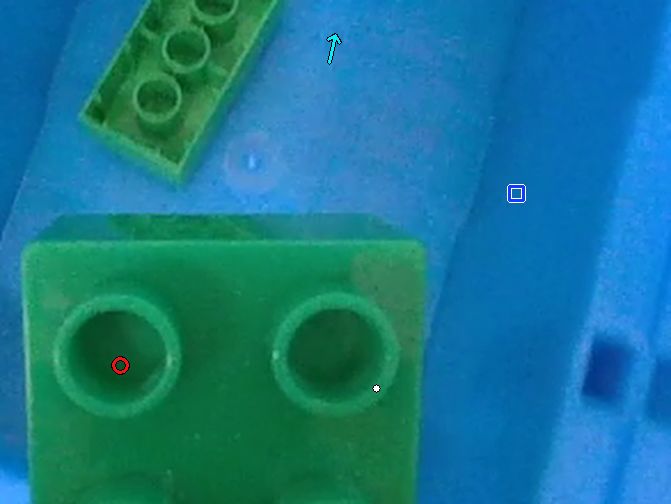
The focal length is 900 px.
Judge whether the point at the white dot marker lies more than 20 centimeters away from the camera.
no

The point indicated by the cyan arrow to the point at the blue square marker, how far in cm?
I get 8.3 centimeters.

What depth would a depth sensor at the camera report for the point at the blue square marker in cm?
Roughly 22.1 centimeters from the viewpoint.

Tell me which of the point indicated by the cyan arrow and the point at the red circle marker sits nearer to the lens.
The point at the red circle marker, it seems.

